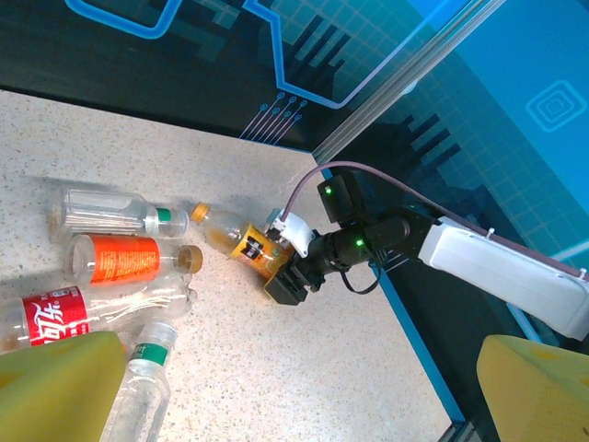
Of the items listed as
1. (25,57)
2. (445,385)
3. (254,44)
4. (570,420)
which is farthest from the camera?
(445,385)

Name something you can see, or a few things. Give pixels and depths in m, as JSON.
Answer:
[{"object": "yellow-labelled bottle", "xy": [241, 241], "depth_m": 0.533}]

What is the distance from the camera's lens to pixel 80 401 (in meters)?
0.08

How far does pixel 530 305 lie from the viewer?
0.38m

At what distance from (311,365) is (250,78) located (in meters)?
0.52

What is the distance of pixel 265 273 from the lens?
0.57 metres

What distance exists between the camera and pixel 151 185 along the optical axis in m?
0.56

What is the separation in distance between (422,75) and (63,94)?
0.71 meters

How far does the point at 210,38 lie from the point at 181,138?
0.614ft

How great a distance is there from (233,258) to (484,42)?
67.3cm

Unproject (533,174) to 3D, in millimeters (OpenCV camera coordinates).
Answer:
(461, -89, 685)

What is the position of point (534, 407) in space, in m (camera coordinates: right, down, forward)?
(0.049, 0.038, 0.072)

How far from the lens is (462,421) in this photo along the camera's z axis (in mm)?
762

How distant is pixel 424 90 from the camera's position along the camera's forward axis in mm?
821

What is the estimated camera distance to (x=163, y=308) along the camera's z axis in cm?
40.6

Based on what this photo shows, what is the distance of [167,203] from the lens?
0.56 m

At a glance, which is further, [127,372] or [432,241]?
[432,241]

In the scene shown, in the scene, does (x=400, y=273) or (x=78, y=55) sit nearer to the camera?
(x=78, y=55)
